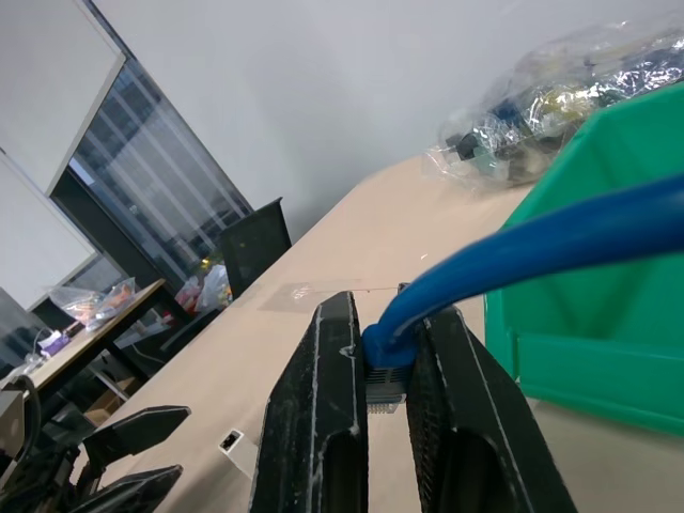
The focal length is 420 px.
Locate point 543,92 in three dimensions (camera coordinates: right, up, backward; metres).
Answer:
(0.177, 0.140, -0.356)

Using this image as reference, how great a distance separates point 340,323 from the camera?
0.256 feet

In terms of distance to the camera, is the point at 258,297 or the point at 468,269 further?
the point at 258,297

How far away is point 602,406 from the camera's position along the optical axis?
14.3 cm

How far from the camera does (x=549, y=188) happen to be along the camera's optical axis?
0.204 metres

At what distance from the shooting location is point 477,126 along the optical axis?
0.405 meters

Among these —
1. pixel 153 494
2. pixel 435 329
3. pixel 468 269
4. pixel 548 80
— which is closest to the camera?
pixel 468 269

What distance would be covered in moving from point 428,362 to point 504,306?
11.6 cm

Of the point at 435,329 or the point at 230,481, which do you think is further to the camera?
the point at 230,481

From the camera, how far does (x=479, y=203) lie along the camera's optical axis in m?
0.423

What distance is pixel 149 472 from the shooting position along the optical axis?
26.9 centimetres

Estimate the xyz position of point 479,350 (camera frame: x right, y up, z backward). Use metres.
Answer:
(0.024, -0.016, -0.070)

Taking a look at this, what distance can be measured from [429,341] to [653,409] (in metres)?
0.105

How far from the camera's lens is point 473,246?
0.054 metres

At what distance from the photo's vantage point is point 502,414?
6.0 cm

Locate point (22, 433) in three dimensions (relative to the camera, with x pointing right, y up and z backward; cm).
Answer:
(-18.4, -10.4, -24.6)

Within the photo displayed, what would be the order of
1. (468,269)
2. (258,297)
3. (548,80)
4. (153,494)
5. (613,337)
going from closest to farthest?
(468,269) → (613,337) → (153,494) → (548,80) → (258,297)

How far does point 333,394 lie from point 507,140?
394mm

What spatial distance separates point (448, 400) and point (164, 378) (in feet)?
2.020

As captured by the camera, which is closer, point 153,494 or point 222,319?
point 153,494

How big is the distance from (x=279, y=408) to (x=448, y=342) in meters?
0.030

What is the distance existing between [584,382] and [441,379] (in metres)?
0.111

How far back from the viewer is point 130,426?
294 millimetres
